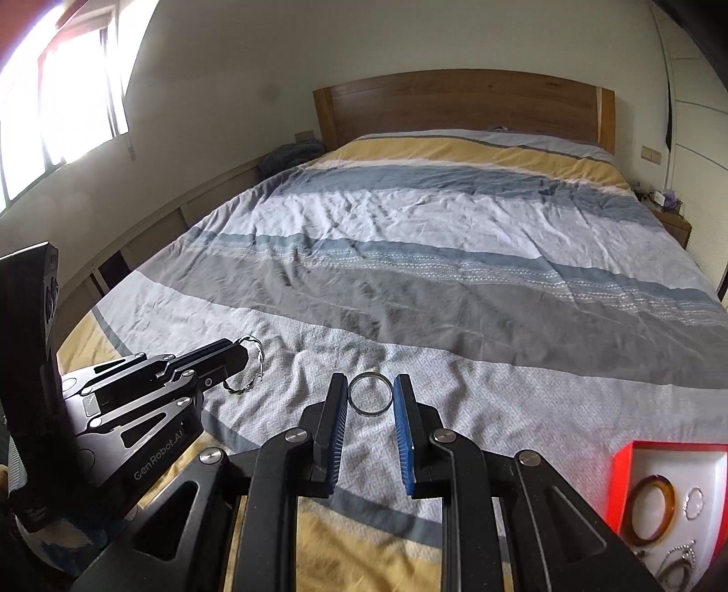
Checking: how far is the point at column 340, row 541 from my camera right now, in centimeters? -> about 17.4 cm
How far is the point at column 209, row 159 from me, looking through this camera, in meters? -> about 1.340 m
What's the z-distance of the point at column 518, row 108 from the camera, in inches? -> about 41.9 in
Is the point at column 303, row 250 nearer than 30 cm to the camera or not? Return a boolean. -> false
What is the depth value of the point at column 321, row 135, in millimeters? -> about 1640 mm
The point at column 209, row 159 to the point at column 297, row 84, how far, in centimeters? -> about 80.9 cm
